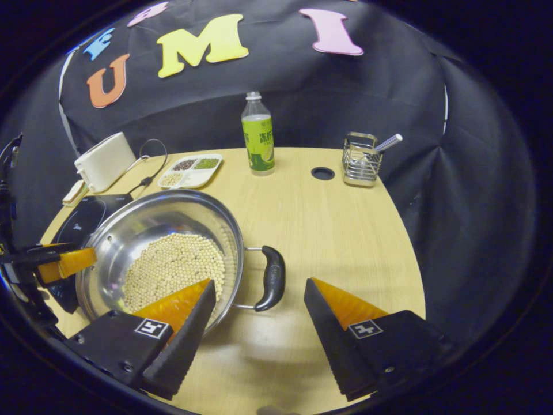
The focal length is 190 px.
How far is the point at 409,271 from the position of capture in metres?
0.22

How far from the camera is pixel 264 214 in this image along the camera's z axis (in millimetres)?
333

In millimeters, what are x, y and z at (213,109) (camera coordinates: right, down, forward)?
(-216, -403, 552)

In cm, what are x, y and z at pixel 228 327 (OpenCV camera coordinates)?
(-5.6, 17.0, 18.1)

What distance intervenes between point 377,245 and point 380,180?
0.695ft

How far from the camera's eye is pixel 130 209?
9.74 inches

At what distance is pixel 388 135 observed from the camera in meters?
0.56

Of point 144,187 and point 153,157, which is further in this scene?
point 153,157

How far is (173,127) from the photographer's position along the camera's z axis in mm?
586

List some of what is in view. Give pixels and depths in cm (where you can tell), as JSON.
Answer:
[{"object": "worktop", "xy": [326, 230], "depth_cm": 29.6}, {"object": "wire holder", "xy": [361, 159]}, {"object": "bottle", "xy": [257, 135], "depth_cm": 35.1}]

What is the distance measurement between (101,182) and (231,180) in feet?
1.55

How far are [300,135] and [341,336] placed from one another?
0.68 meters

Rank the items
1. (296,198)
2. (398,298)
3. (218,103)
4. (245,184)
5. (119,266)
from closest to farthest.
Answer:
(398,298) < (119,266) < (296,198) < (245,184) < (218,103)

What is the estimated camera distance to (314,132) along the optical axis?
2.017 feet

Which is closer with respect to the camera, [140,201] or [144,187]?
[140,201]

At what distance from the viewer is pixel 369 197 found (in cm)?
35.4

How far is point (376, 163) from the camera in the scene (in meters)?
0.34

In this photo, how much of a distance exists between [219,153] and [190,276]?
44.5cm
